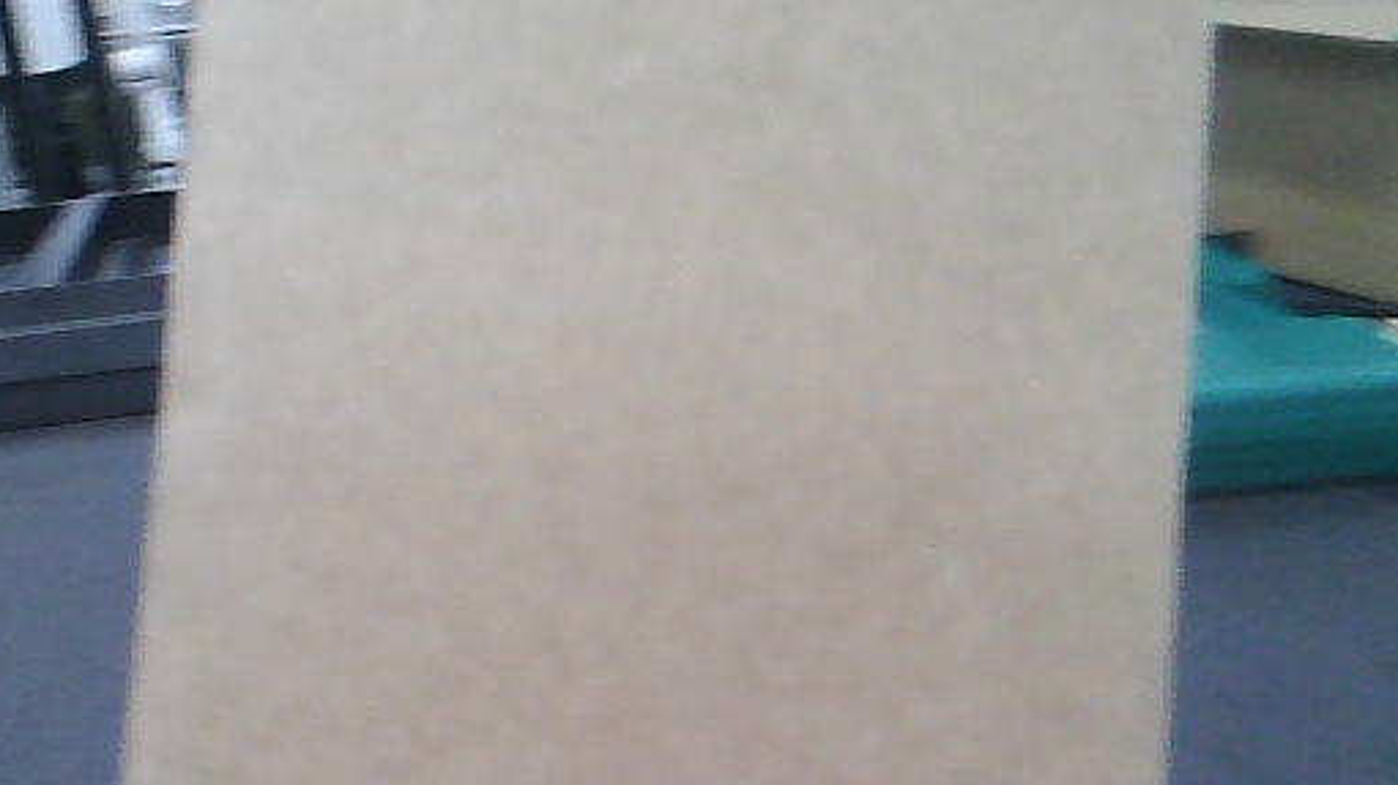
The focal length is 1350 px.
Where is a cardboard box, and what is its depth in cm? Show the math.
Location: (638, 638)
Edges: (144, 577), (1168, 643)
Size in pixels = √((1168 - 144)² + (643 - 577)²) = 1026 px
True size ≈ 5.7 cm
Depth = focal length · true size / size in pixels = 1350 · 5.7 / 1026 = 7.5 cm
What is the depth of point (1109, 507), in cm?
7.5
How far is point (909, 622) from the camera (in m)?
0.074
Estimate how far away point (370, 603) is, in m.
0.076
